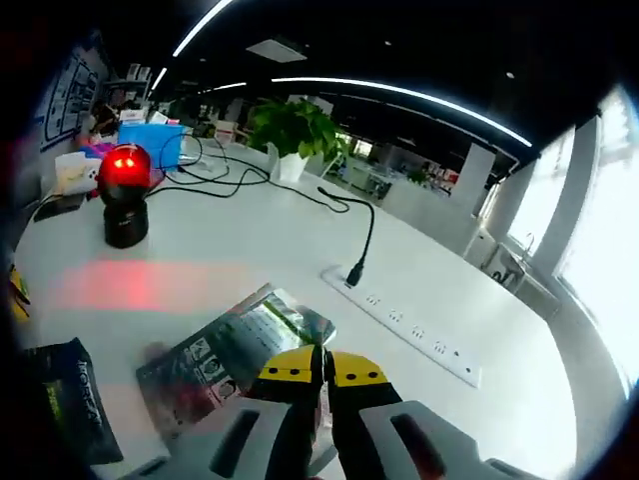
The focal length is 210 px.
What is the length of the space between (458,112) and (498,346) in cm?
449.7

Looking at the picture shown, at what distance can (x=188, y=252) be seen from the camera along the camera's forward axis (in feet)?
0.796

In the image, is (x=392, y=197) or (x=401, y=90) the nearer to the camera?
(x=392, y=197)

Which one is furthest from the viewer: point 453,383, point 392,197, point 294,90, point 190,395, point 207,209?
point 294,90

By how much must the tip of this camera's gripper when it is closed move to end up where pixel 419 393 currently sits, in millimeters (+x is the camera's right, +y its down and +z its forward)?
(84, 104, 46)

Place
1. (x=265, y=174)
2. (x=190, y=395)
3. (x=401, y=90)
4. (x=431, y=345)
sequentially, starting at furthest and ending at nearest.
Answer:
(x=401, y=90)
(x=265, y=174)
(x=431, y=345)
(x=190, y=395)

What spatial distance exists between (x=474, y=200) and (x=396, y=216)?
4495mm

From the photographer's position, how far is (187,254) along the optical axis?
0.786ft

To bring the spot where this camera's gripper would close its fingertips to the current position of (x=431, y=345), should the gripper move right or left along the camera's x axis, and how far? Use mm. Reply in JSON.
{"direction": "right", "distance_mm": 129}

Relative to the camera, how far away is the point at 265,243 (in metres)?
0.336

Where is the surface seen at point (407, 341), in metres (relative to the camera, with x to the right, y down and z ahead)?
(0.100, 0.124, 0.244)

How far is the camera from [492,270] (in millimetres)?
1777

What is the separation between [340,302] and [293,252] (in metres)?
0.120

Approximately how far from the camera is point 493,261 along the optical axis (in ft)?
6.008

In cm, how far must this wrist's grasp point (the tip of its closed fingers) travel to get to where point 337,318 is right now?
12.3

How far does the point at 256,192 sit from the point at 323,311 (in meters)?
0.414

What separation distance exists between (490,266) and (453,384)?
234.4 centimetres

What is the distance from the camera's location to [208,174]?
0.543 m

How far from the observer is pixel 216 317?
7.17 inches

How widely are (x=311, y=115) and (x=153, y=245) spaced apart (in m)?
0.569

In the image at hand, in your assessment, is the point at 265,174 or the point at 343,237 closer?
the point at 343,237

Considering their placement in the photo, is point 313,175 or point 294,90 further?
point 294,90

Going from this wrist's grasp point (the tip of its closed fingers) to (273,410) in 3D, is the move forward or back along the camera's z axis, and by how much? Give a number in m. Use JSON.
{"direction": "back", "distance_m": 0.076}

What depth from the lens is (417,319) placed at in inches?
11.48

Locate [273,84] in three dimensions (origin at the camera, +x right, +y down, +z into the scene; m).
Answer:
(-1.511, -4.183, 4.132)

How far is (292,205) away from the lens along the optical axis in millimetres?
534

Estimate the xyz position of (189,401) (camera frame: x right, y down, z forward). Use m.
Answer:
(-0.085, 0.092, 0.078)
